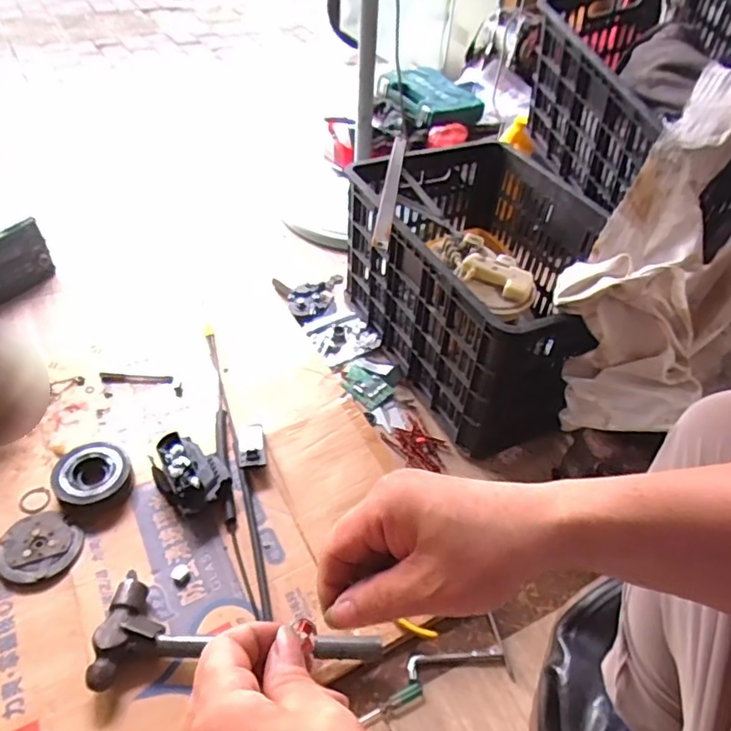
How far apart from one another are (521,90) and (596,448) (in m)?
1.272

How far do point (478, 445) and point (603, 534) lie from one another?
639 millimetres

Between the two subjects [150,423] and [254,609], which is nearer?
[254,609]

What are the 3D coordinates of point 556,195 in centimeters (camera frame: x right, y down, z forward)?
(34.7, -30.9, 104.6)

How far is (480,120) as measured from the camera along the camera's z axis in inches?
62.13

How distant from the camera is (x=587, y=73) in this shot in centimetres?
101.2

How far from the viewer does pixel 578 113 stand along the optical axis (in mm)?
1095

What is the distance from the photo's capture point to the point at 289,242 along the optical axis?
1.353m

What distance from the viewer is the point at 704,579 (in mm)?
294

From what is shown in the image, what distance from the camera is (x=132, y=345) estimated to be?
1.068 metres

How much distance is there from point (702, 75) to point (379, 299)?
0.633 meters

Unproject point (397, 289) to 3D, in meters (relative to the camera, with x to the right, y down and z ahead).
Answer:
(0.056, -0.134, 1.007)

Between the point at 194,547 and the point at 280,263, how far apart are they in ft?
2.237

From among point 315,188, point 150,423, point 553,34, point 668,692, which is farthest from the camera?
point 315,188

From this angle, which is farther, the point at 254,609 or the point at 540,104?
the point at 540,104

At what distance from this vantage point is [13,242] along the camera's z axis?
113.5 centimetres

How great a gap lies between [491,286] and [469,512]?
60.0cm

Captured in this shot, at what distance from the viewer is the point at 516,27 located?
1623mm

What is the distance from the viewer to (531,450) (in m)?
0.953

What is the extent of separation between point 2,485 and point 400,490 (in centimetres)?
80.3

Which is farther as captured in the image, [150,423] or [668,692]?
[150,423]

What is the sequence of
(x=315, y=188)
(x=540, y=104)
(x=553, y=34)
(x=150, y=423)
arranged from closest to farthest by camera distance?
(x=150, y=423) < (x=553, y=34) < (x=540, y=104) < (x=315, y=188)

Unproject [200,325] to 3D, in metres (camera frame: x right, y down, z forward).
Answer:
(-0.315, -0.077, 1.100)
